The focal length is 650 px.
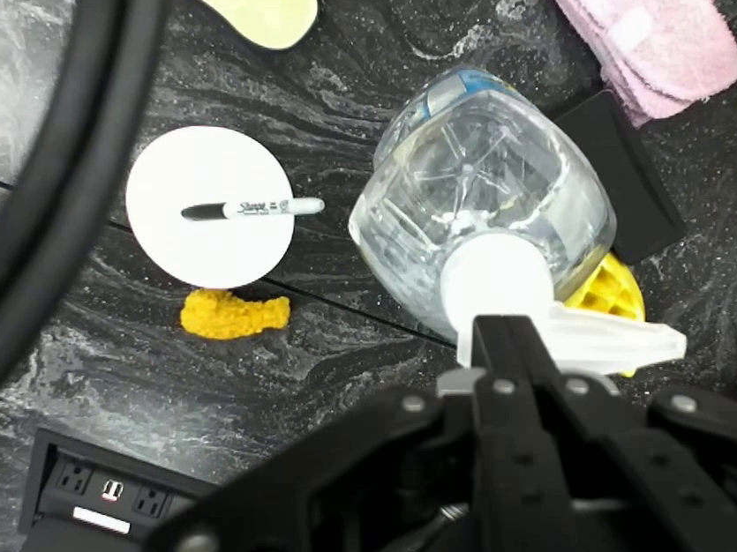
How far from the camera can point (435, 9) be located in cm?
44.3

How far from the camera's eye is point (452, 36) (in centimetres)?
44.8

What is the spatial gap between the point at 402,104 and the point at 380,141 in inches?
1.66

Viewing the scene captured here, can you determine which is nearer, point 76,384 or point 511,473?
point 511,473

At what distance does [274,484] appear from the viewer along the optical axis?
0.321 ft

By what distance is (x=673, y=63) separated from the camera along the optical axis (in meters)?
0.421

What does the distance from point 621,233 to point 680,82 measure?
0.352 feet

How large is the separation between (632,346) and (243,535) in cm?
14.1

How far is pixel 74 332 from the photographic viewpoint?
560 millimetres

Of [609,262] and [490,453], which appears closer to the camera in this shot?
[490,453]

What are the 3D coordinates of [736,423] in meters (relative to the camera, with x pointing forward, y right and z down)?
(0.112, 0.065, 0.026)

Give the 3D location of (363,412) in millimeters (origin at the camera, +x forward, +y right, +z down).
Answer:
(117, -1, 25)

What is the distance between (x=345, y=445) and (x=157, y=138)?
43.0 cm

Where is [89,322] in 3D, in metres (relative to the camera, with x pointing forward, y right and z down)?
(0.555, -0.236, 0.039)

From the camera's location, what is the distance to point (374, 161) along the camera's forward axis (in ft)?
1.484

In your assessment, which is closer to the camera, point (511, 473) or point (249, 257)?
point (511, 473)

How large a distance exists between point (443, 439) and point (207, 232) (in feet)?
1.291

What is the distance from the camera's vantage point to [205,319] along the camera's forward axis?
503 mm

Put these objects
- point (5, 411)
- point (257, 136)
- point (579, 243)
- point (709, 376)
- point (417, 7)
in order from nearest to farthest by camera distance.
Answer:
point (579, 243) → point (417, 7) → point (257, 136) → point (709, 376) → point (5, 411)

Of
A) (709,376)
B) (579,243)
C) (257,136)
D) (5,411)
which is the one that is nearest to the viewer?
(579,243)

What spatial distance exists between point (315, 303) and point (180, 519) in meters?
0.447

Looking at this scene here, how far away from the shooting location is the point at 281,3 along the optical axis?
427 mm

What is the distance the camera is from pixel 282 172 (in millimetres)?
469
